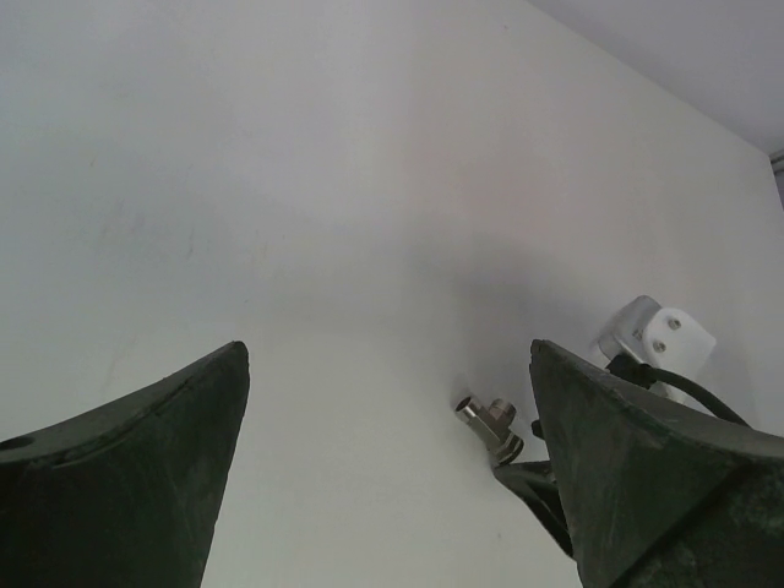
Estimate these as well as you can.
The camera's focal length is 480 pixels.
Question: Which side of the fingers is the dark-grey metal fitting on, and how far over? Answer in centimetres. No need to be exact.
Answer: 7 to the right

Question: Robot, how far forward along the tool axis is the dark-grey metal fitting from your fingertips? Answer in centimetres. No need to be exact. Number only.
Answer: 7

